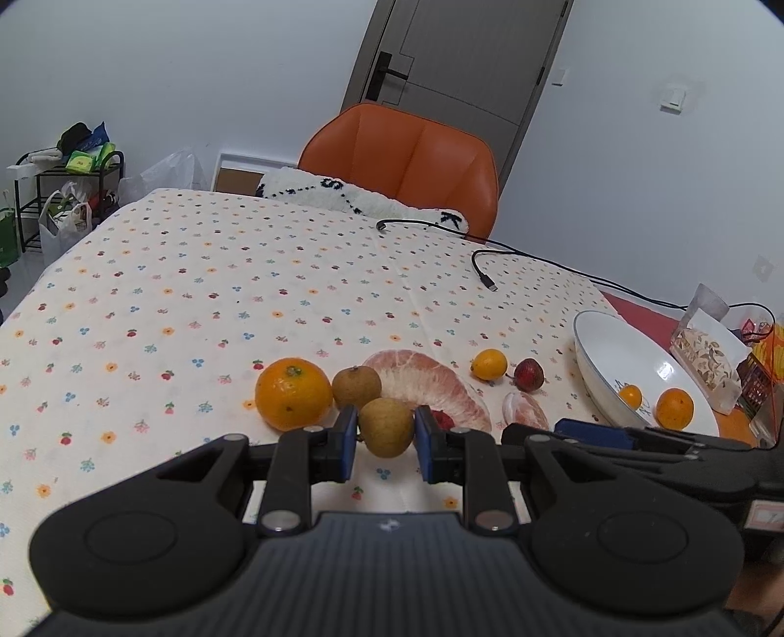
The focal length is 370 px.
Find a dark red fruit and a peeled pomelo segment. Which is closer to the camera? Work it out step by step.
Dark red fruit: at (529, 377), depth: about 26.2 cm
Peeled pomelo segment: at (415, 379), depth: about 22.3 cm
Comparison: 22.3 < 26.2
Answer: peeled pomelo segment
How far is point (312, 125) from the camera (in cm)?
142.8
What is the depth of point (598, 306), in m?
0.511
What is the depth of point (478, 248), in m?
0.535
